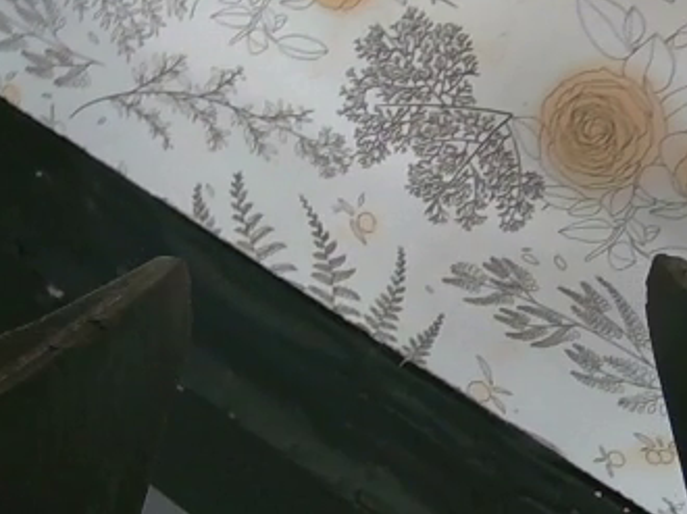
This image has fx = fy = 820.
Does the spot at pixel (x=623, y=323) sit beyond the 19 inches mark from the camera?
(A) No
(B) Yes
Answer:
(A) No
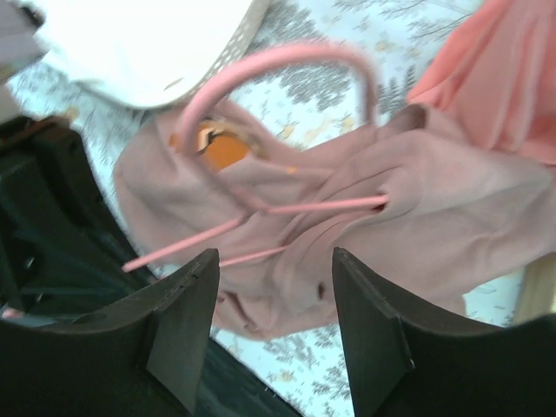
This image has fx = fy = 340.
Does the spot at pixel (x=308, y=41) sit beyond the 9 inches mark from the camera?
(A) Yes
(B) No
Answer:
(A) Yes
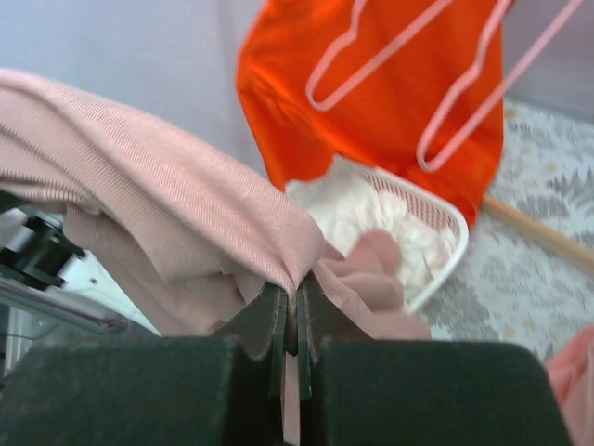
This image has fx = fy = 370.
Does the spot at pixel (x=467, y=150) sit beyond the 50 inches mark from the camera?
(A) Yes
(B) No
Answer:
(B) No
